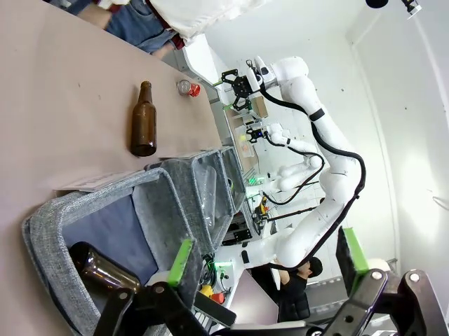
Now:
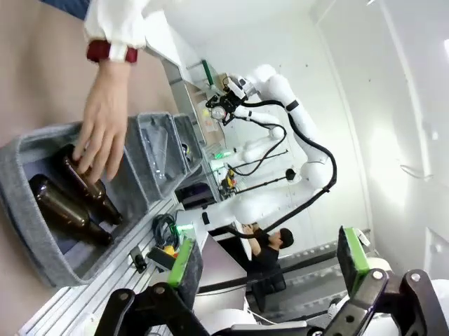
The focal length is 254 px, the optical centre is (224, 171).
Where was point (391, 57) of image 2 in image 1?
[429, 85]
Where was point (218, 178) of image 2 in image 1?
[252, 206]
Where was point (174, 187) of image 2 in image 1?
[223, 233]
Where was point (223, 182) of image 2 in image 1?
[256, 209]
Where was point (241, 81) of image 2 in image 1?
moved
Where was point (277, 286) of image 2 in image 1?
[301, 314]
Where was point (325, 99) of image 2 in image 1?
[360, 126]
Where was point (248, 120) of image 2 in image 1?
[285, 147]
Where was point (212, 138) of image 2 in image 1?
[248, 164]
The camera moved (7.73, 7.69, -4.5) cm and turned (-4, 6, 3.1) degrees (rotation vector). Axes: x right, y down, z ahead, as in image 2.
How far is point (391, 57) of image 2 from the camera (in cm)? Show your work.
In image 1: (429, 85)
Lens distortion: too large to triangulate
Estimated depth ≈ 186.0 cm
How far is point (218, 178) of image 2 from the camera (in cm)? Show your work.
In image 1: (252, 206)
Lens distortion: small
Without the rotation = (252, 206) rotated by (4, -6, -3.1) degrees = (227, 187)
Parallax in x = 227 − 218 = 9 px, too small to triangulate
Estimated depth ≈ 224.4 cm
